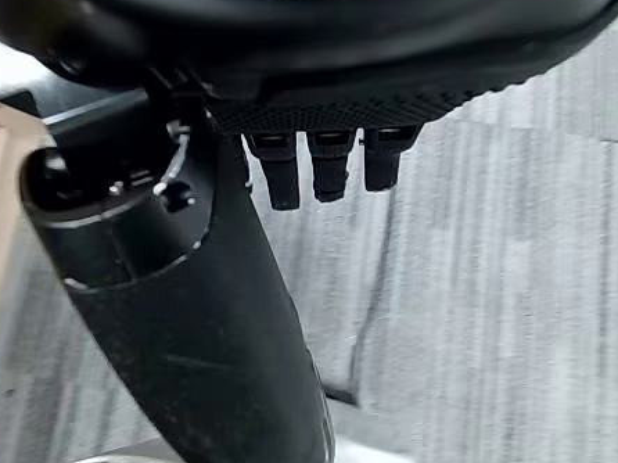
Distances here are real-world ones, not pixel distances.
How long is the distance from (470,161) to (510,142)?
0.060 metres

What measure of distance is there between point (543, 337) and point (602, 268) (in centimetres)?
11.7

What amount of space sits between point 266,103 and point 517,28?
3.4 cm

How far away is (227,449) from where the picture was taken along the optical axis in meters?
0.093

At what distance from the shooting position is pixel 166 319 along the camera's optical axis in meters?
0.073

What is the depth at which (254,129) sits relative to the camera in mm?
74

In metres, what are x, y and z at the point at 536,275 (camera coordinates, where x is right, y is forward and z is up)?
(0.288, 0.547, -0.055)

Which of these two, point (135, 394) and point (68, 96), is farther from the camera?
point (135, 394)

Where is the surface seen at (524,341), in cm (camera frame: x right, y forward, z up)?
(26.5, 53.2, -13.6)

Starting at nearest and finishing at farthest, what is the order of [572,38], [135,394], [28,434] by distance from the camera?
1. [572,38]
2. [135,394]
3. [28,434]

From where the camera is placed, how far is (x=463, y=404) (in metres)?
0.519

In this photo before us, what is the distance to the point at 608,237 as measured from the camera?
555 millimetres

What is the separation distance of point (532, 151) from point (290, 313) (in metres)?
0.584

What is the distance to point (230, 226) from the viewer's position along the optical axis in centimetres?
7.4

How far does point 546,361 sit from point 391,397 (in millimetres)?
194

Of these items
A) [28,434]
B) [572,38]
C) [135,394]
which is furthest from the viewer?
[28,434]

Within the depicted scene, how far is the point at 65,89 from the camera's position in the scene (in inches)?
2.36

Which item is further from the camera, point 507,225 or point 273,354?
point 507,225

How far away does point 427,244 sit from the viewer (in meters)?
0.557

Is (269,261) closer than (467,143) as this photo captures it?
Yes

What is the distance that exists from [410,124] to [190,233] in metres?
0.043

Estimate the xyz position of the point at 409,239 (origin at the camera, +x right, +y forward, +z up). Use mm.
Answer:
(131, 558, -10)

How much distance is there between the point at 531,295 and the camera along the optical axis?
21.35 inches
